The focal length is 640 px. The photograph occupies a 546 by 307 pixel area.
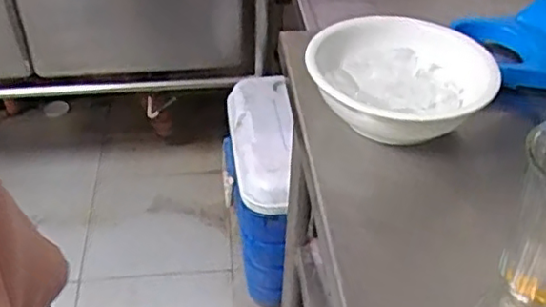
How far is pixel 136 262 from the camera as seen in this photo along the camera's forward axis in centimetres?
179.6

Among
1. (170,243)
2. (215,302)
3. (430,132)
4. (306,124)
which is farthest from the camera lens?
(170,243)

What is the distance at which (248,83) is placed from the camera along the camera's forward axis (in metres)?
1.584

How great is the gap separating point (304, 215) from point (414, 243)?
415 millimetres

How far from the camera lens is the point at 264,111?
1.445 metres

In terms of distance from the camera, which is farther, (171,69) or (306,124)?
(171,69)

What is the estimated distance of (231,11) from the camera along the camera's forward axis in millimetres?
1645

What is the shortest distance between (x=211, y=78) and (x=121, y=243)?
564mm

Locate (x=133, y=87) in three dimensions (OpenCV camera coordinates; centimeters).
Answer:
(-37.9, -18.0, 174.8)

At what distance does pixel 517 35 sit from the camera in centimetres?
93.7

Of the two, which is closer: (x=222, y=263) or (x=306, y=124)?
(x=306, y=124)

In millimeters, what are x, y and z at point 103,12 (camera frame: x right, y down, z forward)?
(-445, -369, 1690)

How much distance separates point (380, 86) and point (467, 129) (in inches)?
4.47

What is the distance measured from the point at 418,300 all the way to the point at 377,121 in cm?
21.7

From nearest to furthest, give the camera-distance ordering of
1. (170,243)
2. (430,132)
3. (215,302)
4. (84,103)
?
(430,132)
(215,302)
(170,243)
(84,103)

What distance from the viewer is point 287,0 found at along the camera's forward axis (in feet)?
5.412

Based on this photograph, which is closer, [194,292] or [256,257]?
[256,257]

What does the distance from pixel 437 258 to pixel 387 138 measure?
14.3 cm

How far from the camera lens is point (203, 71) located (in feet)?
5.695

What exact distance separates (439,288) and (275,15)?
1094mm

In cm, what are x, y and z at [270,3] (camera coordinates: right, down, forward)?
(-0.7, -38.5, 164.3)

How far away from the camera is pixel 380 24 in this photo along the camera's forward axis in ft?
2.586

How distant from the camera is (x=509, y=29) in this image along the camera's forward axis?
0.929 m
